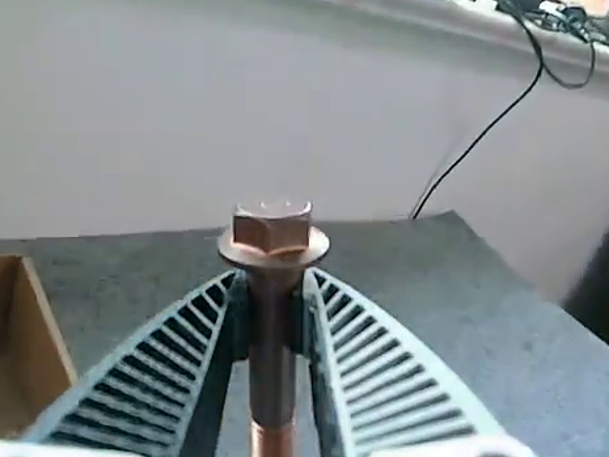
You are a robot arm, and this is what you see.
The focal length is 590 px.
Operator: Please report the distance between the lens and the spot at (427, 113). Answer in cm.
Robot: 66.6 cm
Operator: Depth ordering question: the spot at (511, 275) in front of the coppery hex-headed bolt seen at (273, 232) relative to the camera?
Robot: no
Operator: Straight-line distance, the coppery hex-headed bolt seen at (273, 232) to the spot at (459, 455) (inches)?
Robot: 2.1 in
